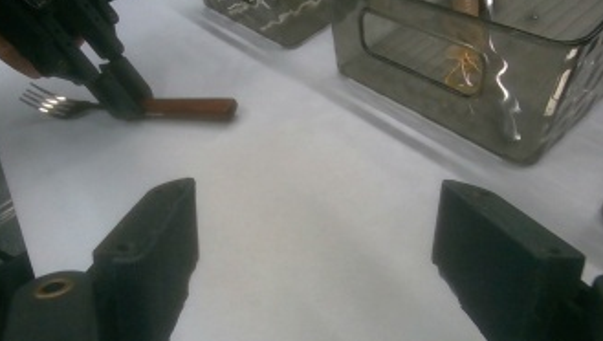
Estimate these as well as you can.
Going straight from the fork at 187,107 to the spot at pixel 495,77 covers twenty centimetres.
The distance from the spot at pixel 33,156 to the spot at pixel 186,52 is sixteen centimetres.
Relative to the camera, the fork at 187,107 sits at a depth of twenty-nine centimetres.
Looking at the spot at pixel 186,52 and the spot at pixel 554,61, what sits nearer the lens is the spot at pixel 554,61.
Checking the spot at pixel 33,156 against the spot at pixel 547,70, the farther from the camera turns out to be the spot at pixel 33,156.
